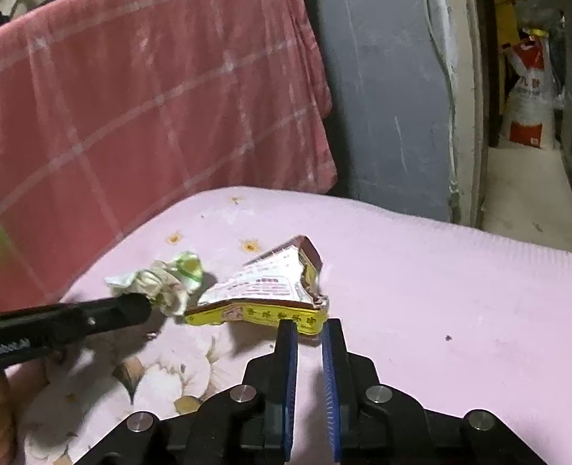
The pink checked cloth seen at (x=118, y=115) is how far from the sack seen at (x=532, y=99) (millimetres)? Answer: 1428
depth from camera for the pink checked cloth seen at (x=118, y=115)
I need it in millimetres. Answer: 283
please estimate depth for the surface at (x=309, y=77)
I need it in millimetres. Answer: 493
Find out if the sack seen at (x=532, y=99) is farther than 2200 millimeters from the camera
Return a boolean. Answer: false
